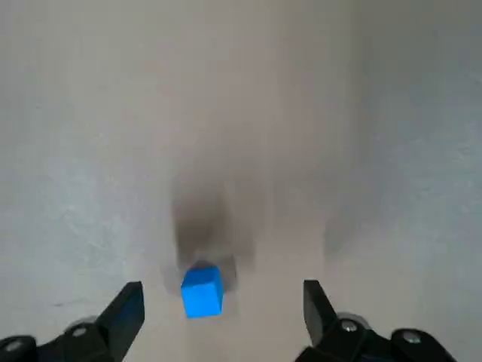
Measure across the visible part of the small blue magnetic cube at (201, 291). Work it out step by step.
True span ~ 2.7 cm
Opposite edges: (199, 268), (205, 316)
Apparent span = sqrt((205 - 199)**2 + (316 - 268)**2) = 48 px
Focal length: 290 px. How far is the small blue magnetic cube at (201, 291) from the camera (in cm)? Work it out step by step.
Distance = focal length * true span / apparent span = 290 * 2.7 / 48 = 16.3 cm
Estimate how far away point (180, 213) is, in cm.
17.3
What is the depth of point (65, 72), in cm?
15.7
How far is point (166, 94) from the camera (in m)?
0.161
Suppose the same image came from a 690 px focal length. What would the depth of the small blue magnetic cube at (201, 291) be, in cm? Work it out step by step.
Distance = focal length * true span / apparent span = 690 * 2.7 / 48 = 38.8 cm
